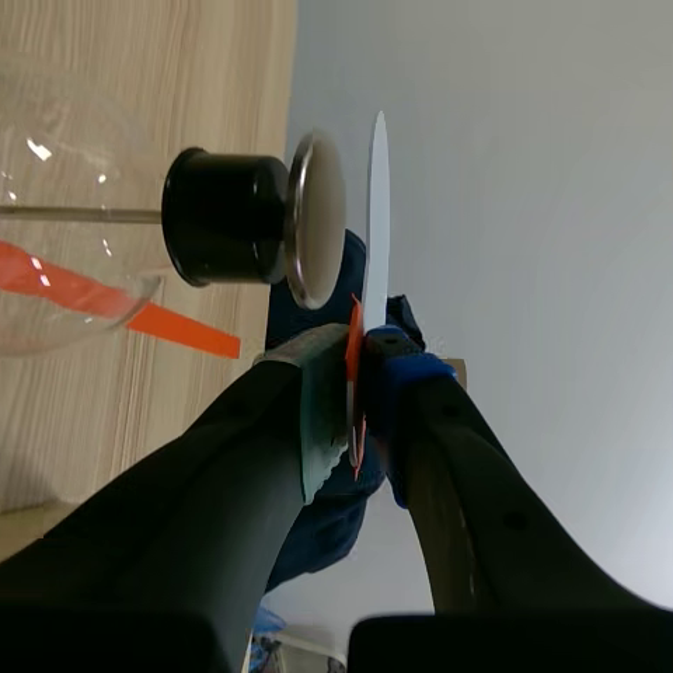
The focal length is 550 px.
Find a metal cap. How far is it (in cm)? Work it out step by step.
Pixel: (316, 192)
Endpoints: (308, 307), (322, 134)
Apparent span = sqrt((322 - 308)**2 + (307 - 134)**2) = 174 px
Real span ~ 4.6 cm
Depth = focal length * real span / apparent span = 550 * 4.6 / 174 = 14.5 cm
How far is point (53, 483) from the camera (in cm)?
26.2
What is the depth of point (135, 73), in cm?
31.2
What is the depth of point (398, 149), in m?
0.980
